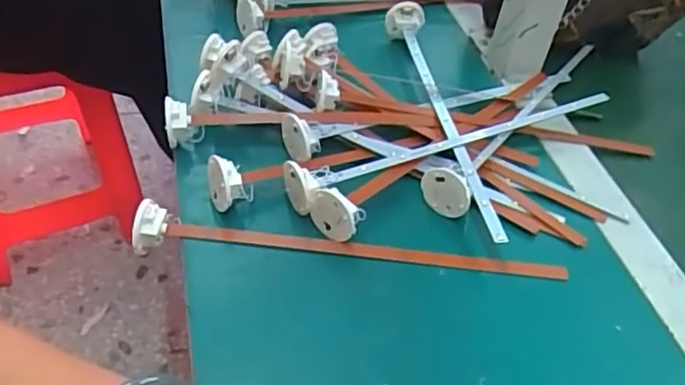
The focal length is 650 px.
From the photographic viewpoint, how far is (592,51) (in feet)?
2.090

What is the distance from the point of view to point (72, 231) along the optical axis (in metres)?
1.343

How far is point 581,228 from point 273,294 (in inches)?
9.06

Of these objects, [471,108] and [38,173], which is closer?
[471,108]

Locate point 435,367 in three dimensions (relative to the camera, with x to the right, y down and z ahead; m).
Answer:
(0.055, 0.104, 0.388)

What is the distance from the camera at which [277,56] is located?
537 millimetres

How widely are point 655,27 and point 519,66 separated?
0.479 ft

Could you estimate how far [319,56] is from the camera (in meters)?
0.559

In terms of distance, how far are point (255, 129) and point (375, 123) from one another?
0.099 metres

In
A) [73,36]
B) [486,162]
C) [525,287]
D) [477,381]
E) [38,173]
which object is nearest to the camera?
[477,381]

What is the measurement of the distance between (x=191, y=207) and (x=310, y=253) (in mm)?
97

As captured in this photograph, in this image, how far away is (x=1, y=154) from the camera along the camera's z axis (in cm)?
143.9

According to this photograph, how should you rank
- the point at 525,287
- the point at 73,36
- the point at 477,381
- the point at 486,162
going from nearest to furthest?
the point at 477,381, the point at 525,287, the point at 486,162, the point at 73,36

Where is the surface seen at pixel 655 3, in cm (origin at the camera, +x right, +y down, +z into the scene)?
(28.6, -17.2, 59.4)

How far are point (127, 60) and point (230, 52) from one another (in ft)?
2.924

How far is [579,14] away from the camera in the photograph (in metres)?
0.602

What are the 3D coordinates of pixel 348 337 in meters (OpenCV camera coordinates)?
(0.003, 0.089, 0.401)

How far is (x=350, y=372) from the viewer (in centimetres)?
38.6

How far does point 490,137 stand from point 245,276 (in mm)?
225

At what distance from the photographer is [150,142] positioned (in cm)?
152.1

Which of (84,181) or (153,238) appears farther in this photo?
(84,181)

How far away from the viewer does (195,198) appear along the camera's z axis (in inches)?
18.76

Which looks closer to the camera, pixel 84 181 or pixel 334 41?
pixel 334 41
